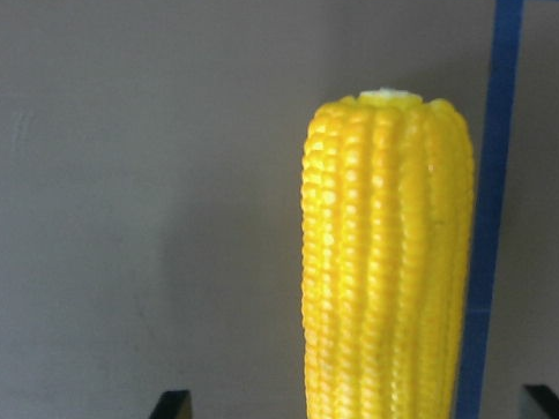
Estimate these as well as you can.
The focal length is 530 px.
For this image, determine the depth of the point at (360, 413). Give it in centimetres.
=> Roughly 15.6 cm from the viewpoint.
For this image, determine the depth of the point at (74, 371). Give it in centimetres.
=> Roughly 19.4 cm from the viewpoint.
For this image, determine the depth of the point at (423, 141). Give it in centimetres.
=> Roughly 14.0 cm from the viewpoint.
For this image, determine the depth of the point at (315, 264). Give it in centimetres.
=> Roughly 15.6 cm from the viewpoint.
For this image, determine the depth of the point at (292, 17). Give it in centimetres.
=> Roughly 17.1 cm from the viewpoint.
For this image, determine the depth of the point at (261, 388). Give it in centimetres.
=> Roughly 20.0 cm from the viewpoint.
